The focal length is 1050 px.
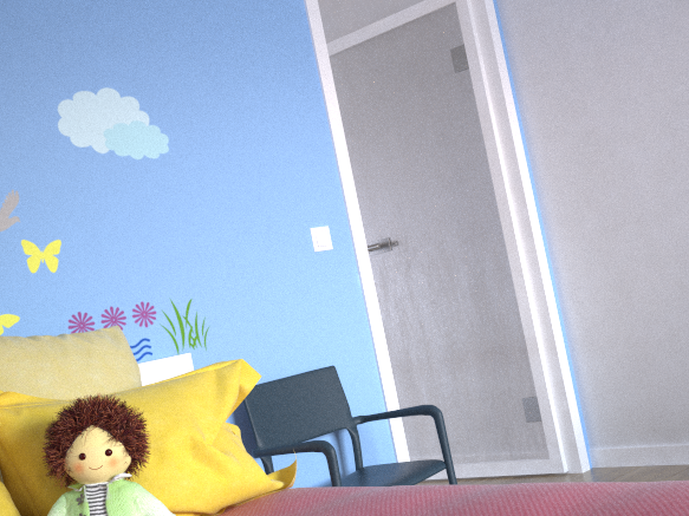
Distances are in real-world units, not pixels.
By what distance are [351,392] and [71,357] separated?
1.18 metres

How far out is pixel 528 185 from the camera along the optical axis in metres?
4.27

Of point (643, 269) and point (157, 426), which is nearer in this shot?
point (157, 426)

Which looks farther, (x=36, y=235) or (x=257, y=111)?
(x=257, y=111)

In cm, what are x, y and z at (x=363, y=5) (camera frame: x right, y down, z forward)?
(9, -119, 494)

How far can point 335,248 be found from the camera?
11.6 ft

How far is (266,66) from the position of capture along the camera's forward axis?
11.4 ft

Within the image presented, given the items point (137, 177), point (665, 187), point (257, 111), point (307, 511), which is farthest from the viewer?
point (665, 187)

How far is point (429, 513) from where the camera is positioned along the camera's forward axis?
6.03 feet

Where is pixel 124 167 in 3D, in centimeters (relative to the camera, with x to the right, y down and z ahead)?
(-63, -26, 307)

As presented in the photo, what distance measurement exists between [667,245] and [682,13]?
0.86 meters

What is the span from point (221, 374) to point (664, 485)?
3.78ft

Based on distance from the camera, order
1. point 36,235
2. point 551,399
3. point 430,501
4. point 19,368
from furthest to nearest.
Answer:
point 551,399 > point 36,235 > point 19,368 > point 430,501

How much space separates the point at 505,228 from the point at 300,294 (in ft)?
4.02

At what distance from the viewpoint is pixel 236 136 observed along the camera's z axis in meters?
3.35

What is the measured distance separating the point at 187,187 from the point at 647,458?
212 centimetres

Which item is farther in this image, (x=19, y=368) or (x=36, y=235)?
(x=36, y=235)

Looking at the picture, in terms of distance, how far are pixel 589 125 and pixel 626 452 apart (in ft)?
4.31

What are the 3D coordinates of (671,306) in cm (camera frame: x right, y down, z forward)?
(124, 18, 389)

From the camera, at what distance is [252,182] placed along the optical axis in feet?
11.0

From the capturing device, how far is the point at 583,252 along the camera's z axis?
13.7 ft

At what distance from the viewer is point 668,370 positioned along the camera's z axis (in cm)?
393

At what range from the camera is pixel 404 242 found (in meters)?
4.70
